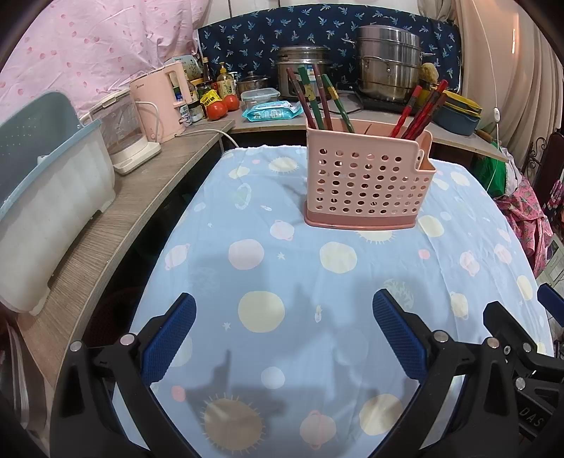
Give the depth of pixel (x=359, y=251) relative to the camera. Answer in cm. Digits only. 27.9
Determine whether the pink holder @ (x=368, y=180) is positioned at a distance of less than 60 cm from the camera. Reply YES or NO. YES
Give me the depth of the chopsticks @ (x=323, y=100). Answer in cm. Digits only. 24.4
